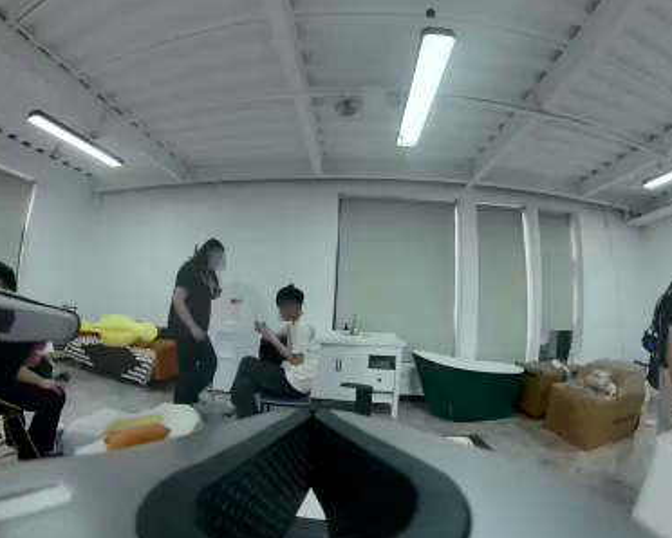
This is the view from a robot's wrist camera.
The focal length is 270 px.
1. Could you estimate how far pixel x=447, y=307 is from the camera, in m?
Approx. 3.247 m
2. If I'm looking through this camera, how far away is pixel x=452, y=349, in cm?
Approx. 318.2 cm
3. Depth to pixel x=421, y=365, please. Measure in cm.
Approx. 267.0 cm
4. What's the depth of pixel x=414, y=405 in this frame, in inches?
Approx. 112.0 in
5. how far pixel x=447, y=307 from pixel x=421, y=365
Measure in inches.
Approx. 36.0 in
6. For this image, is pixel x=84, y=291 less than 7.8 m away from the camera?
Yes
